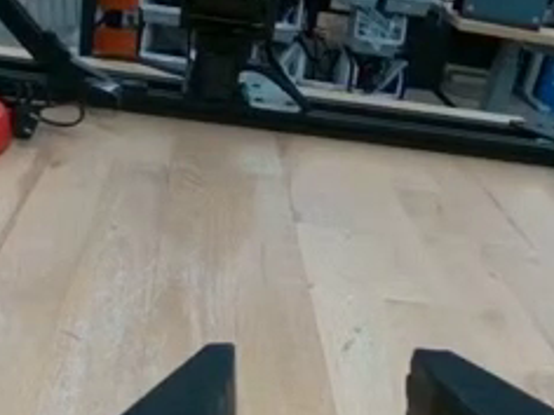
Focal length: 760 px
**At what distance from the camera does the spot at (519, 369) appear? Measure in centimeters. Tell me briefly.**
Roughly 42 cm from the viewpoint.

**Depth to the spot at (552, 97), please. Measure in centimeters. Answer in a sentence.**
The spot at (552, 97) sits about 380 cm away.

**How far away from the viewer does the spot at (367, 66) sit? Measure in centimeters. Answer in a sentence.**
I'd say 247 cm.

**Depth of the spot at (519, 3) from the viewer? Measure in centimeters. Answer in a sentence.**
The spot at (519, 3) sits about 233 cm away.

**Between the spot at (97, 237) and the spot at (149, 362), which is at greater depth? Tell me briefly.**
Probably the spot at (97, 237).

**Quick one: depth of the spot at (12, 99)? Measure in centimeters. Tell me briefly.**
64 cm, roughly.

